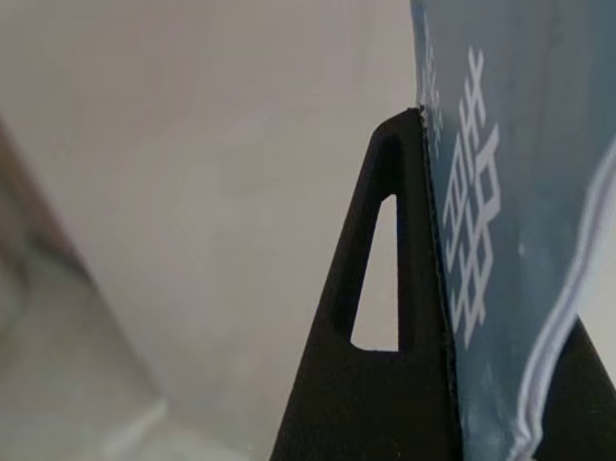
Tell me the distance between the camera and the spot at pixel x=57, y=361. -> 1.040 m
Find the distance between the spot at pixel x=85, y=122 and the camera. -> 0.390 m
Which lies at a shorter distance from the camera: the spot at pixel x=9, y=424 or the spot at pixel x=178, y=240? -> The spot at pixel x=178, y=240
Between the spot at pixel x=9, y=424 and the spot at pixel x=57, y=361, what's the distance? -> 0.098 m
